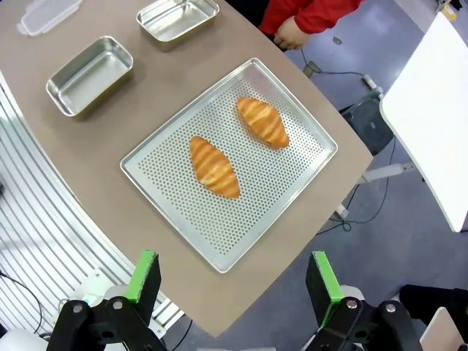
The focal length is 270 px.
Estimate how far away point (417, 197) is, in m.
1.791
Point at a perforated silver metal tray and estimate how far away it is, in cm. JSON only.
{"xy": [221, 227], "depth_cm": 53.5}
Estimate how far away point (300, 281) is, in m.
1.478
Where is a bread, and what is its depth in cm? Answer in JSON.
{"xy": [213, 168], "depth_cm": 50.2}
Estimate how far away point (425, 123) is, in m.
0.735
